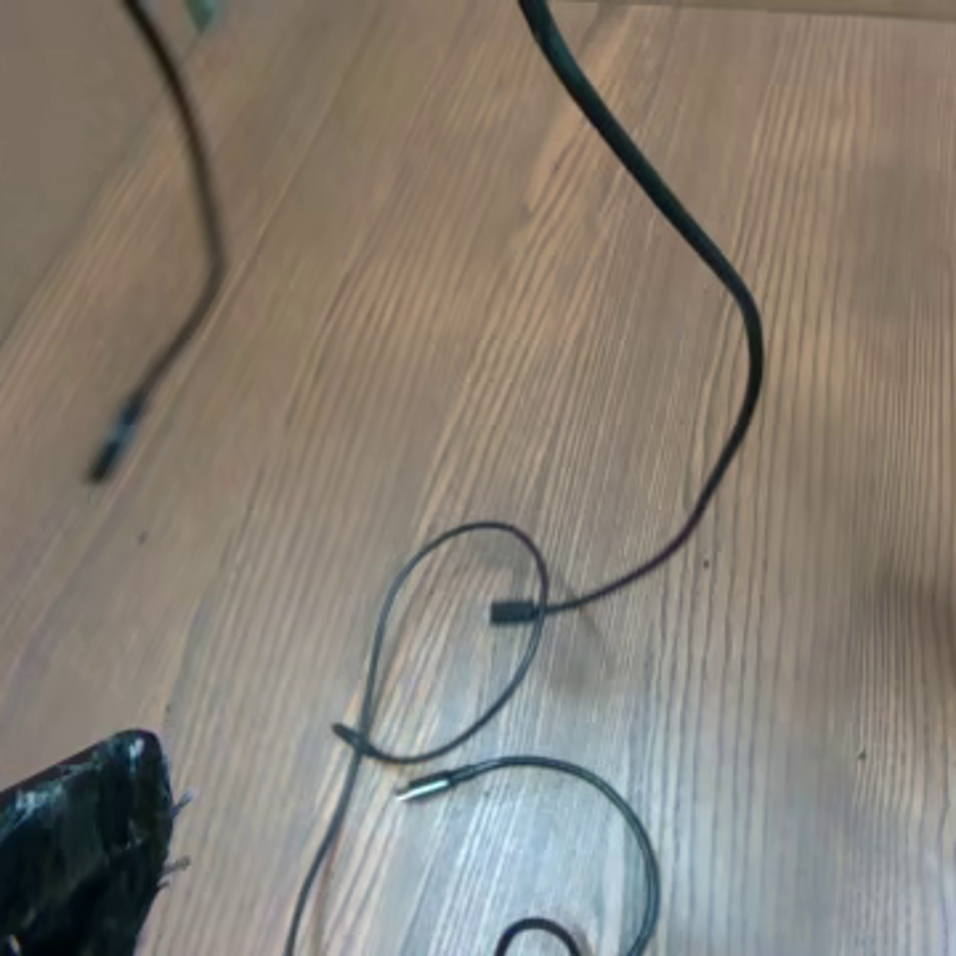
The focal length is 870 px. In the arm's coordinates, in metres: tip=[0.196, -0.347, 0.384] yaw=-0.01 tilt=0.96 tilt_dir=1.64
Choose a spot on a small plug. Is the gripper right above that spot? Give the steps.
Small plug: at (513, 612)
Where the gripper would land: (675, 916)
Error right in the picture ≈ -0.092 m
Error up in the picture ≈ 0.164 m
Picture right, in the arm's axes = (cos(yaw), sin(yaw)) = (cos(-0.01), sin(-0.01)) = (1.000, -0.010)
Picture up, in the arm's axes = (-sin(yaw), cos(yaw)) = (0.010, 1.000)
Move = error right × picture right + error up × picture up = -0.092 × (1.000, -0.010) + 0.164 × (0.010, 1.000) = (-0.090, 0.165) m
Goal = tip + move = (0.196, -0.347) + (-0.090, 0.165) = (0.106, -0.182) m
Distance to move = √((-0.090)² + 0.165²) = 0.188 m
Lined up (within 0.02 m)? 0.188 ≥ 0.02, so no
